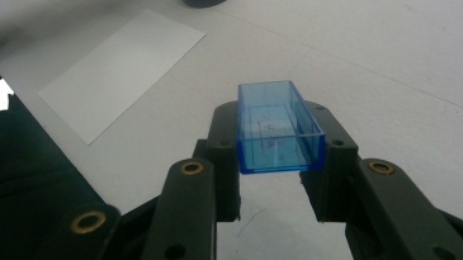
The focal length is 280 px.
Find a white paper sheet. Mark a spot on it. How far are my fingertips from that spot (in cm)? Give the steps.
Where the fingertips would meet: pixel (266, 124), depth ≈ 11.2 cm
White paper sheet: pixel (93, 93), depth ≈ 26.2 cm
Forward = object depth − fingertip depth = 26.2 − 11.2 = 15.0 cm
Right of the fingertips ≈ -15.3 cm
Down from the fingertips ≈ -2.1 cm
Straight-line distance = √(forward² + right² + down²) = √(15.0² + (-15.3)² + (-2.1)²) = 21.5 cm
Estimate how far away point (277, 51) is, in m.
0.246
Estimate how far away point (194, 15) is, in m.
0.299
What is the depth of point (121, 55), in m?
0.286
